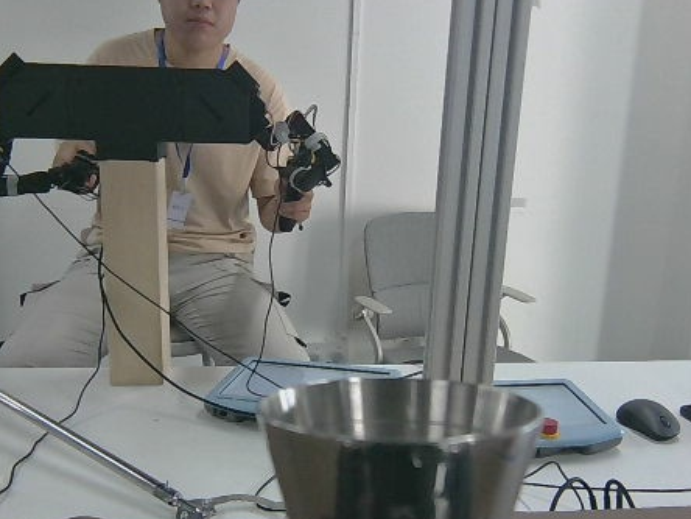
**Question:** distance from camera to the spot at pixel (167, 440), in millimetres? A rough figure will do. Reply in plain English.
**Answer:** The distance between the camera and the spot at pixel (167, 440) comes out to 1071 millimeters.

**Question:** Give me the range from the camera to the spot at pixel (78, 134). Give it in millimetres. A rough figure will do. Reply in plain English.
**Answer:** In this image, the depth of the spot at pixel (78, 134) is roughly 1178 millimeters.

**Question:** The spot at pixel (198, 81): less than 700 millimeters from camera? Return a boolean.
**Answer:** false

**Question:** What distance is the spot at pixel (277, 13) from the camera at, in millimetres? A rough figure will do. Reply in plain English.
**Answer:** The spot at pixel (277, 13) sits 2415 millimeters from the camera.

